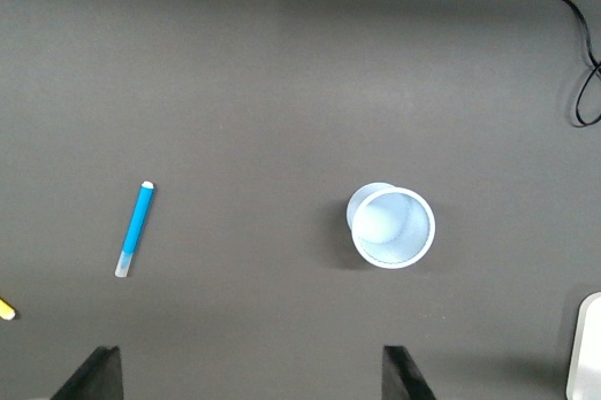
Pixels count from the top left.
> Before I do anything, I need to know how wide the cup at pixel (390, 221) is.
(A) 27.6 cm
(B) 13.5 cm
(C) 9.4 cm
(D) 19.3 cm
(C)
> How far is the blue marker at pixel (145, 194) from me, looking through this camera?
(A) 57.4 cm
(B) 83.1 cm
(A)
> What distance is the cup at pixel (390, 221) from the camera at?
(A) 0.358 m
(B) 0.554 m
(B)
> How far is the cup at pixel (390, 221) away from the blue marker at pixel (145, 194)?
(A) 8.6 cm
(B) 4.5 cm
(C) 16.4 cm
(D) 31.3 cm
(D)
